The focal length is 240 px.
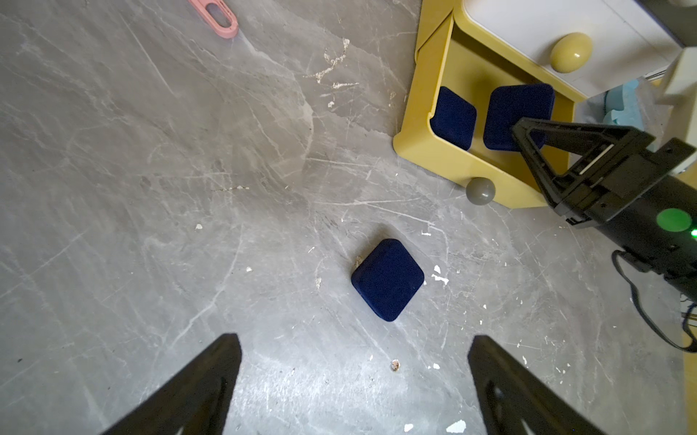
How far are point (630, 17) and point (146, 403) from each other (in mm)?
369

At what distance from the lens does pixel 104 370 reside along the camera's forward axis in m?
0.167

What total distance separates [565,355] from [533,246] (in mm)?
151

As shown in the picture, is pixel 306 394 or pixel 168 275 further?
pixel 306 394

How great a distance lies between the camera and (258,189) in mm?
214

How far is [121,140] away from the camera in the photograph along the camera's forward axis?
0.600 feet

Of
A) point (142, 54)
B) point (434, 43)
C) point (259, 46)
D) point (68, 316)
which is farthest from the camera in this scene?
point (434, 43)

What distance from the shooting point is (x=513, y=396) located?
0.071 m

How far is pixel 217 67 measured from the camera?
0.212 metres

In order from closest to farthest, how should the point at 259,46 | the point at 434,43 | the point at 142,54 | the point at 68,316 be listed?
the point at 68,316
the point at 142,54
the point at 259,46
the point at 434,43

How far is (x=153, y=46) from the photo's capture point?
196 millimetres

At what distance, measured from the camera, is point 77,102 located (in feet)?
0.577

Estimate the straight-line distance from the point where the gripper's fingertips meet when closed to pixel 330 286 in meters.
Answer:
0.136

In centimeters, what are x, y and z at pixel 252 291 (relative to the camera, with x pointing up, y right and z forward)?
(-6.3, -8.2, 20.4)

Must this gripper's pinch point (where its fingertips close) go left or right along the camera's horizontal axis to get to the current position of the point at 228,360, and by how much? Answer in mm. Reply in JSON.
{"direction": "left", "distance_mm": 45}

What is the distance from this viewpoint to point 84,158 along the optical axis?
0.571ft

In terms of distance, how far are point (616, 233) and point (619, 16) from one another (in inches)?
6.56

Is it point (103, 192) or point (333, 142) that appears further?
point (333, 142)

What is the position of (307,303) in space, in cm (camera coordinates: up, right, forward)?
(-7.8, -3.9, 21.9)

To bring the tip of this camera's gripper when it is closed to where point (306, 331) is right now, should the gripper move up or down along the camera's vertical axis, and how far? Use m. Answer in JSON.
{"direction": "down", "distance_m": 0.050}

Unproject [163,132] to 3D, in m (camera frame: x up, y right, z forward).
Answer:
(0.058, -0.149, 0.193)

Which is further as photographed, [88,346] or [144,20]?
[144,20]

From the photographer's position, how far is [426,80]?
0.799 ft

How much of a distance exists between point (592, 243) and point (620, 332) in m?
0.143

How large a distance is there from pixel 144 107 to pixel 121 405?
20.3cm

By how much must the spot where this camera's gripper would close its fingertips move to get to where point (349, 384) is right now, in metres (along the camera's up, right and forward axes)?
(-0.100, -0.001, 0.131)

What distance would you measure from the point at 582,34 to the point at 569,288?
31.2 centimetres
